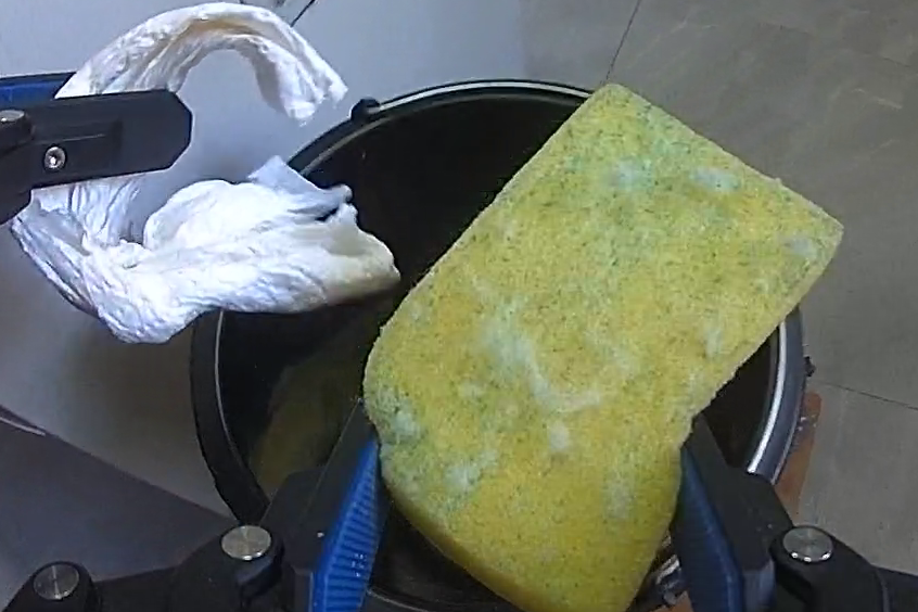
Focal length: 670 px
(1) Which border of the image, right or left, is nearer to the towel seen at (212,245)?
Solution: left
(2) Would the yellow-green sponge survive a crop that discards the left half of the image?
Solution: yes
